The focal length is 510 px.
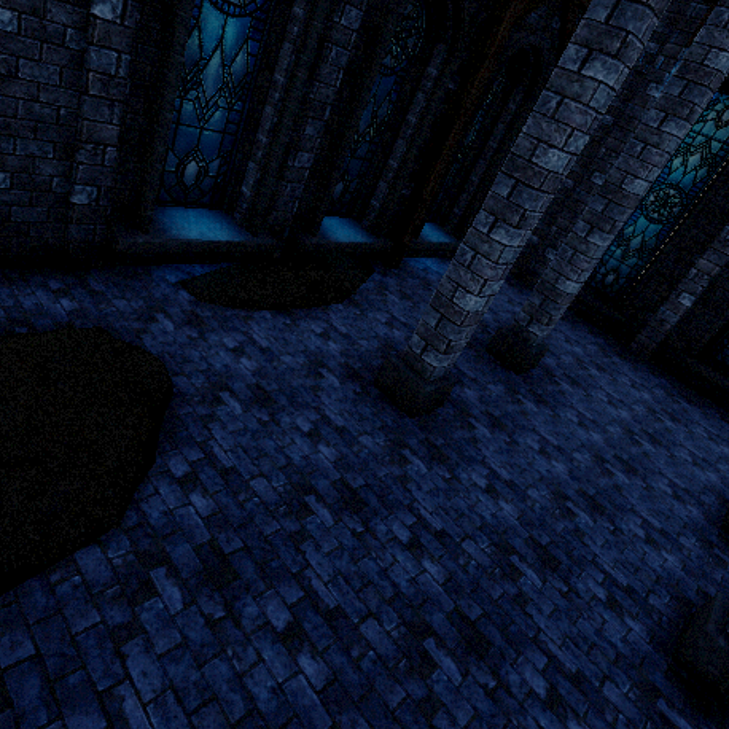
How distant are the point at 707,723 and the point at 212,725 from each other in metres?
4.13

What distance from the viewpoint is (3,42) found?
4275 mm

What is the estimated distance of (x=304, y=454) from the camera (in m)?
5.16

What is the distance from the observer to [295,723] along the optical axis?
3.25 metres

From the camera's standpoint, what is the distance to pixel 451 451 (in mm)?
6216

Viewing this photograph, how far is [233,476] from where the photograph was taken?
4.56 m

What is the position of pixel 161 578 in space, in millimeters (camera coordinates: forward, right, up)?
(3586, -1444, -1504)

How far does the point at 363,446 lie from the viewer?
222 inches

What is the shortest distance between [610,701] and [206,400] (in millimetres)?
4358

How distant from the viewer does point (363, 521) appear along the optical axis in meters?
4.78

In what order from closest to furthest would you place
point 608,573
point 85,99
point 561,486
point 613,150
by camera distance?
point 85,99 → point 608,573 → point 561,486 → point 613,150

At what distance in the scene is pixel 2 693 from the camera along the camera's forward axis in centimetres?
274

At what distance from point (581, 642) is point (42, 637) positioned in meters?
4.25

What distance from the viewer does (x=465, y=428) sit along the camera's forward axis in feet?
22.1

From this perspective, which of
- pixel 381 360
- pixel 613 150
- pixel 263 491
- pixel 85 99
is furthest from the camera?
pixel 613 150

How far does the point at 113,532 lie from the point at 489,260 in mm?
4314

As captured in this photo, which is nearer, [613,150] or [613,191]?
[613,191]

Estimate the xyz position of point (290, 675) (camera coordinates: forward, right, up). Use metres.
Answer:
(3.46, -0.50, -2.05)

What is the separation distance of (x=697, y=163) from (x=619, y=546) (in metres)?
9.04

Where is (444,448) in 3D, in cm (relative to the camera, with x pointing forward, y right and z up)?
(622, 93, -98)

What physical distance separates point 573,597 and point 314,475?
8.95 feet

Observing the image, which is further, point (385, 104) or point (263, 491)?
point (385, 104)

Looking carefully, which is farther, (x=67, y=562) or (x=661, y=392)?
(x=661, y=392)
